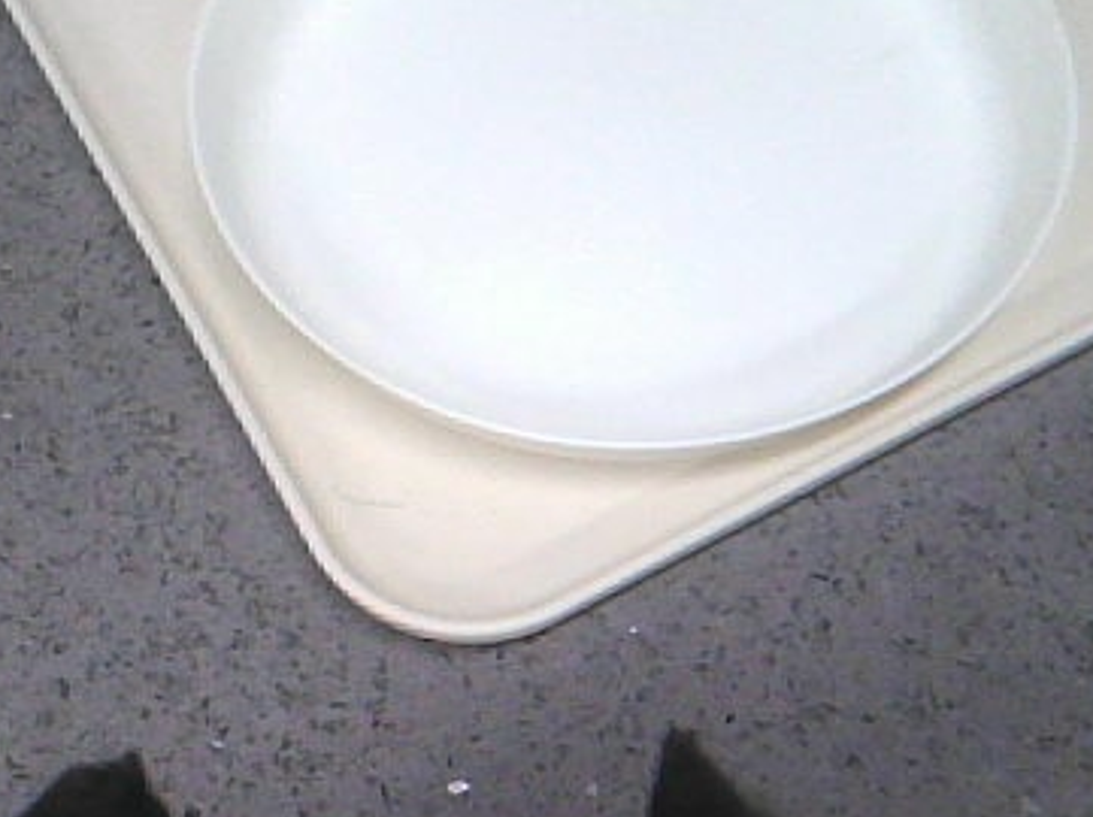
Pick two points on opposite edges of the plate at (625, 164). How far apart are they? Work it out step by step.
Real span ~ 18.0 cm
Edge pixels: (195, 164), (1070, 164)
Span in the image = 1070 - 195 = 875 px
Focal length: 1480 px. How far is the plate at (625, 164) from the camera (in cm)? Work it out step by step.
Distance = focal length * real span / span in the image = 1480 * 18.0 / 875 = 30.4 cm
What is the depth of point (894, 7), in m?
0.340
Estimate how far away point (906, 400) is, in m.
0.296
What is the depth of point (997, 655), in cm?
27.4
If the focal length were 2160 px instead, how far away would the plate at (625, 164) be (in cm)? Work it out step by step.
Distance = focal length * real span / span in the image = 2160 * 18.0 / 875 = 44.4 cm
